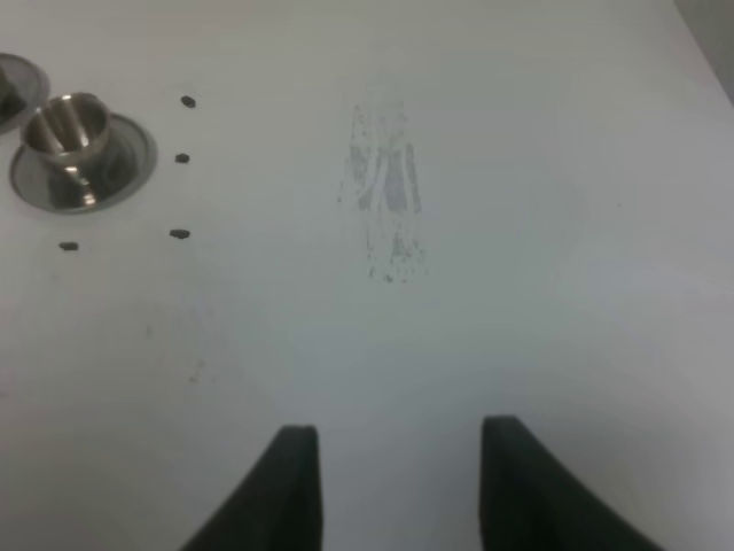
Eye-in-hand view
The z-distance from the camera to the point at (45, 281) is 441 mm.
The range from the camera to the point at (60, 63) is 555 mm.
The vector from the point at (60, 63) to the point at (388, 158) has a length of 274 mm.
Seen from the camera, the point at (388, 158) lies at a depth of 505 mm.
